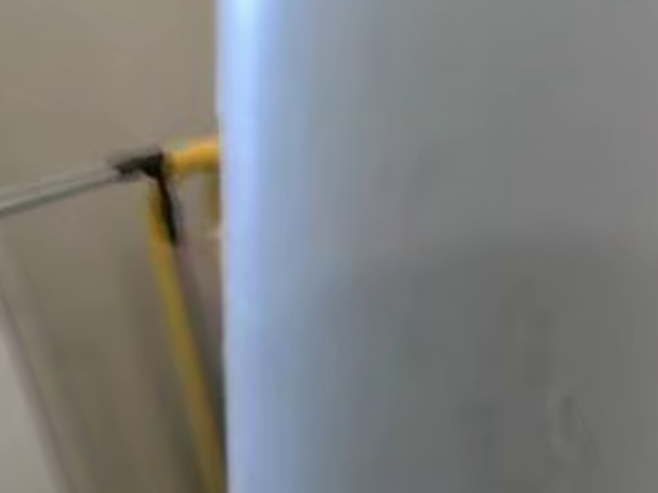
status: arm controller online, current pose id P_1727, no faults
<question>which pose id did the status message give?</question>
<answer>P_1727</answer>
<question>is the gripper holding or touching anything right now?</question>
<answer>no gripper fingers can be made out here, so i can't tell if it's holding anything.</answer>
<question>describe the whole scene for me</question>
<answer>the picture is blurry and a smooth, pale blue-grey surface fills most of it. on the left, part of a yellow object pokes out from behind it, with a black piece and a thin grey rod attached. behind that is a plain beige background.</answer>
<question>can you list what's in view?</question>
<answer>a big pale grey surface, a yellow frame-like object, a thin grey rod, a black fitting, a beige background</answer>
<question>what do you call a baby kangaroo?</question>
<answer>a baby kangaroo is called a joey.</answer>
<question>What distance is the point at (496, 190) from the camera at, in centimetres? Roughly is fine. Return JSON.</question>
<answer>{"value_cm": 5}</answer>
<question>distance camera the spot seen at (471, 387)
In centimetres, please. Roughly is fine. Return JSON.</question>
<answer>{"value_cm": 5}</answer>
